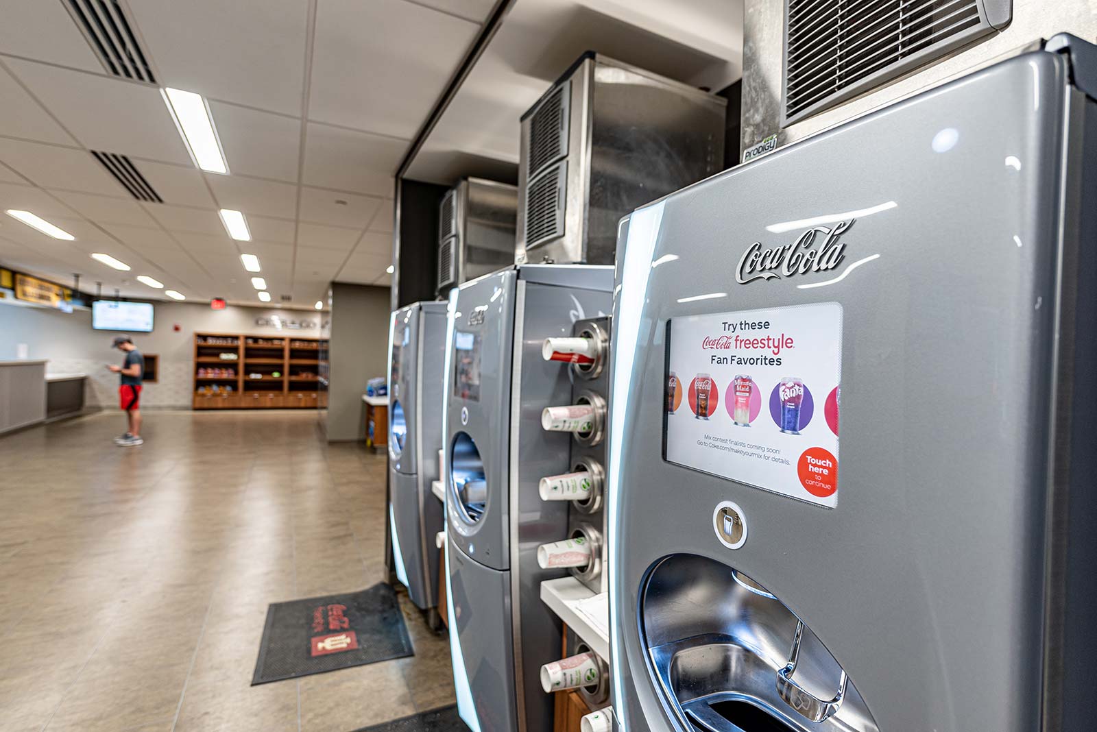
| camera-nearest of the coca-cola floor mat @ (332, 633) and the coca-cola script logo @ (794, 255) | The coca-cola script logo |
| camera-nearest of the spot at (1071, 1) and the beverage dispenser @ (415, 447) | The spot at (1071, 1) |
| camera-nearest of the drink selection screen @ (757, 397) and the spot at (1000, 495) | The spot at (1000, 495) |
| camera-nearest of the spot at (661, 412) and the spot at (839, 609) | The spot at (839, 609) |
